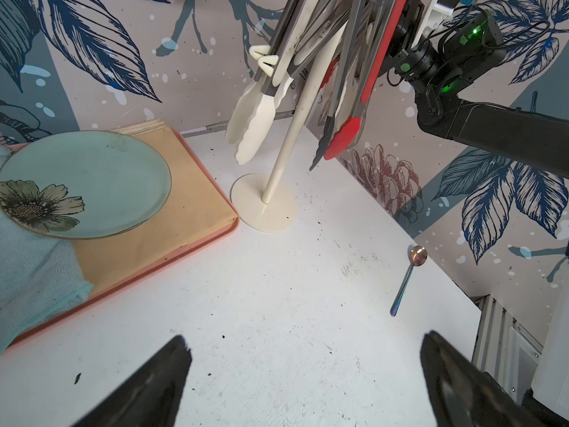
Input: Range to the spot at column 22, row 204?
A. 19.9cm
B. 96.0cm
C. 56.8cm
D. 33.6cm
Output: D.
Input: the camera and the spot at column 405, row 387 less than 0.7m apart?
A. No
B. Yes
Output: B.
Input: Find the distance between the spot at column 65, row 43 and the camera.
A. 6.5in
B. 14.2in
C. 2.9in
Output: B.
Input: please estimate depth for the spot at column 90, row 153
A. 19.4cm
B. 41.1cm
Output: B.
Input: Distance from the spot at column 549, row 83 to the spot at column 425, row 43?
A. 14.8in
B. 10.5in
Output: B.
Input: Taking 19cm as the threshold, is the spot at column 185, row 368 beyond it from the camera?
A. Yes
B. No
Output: B.
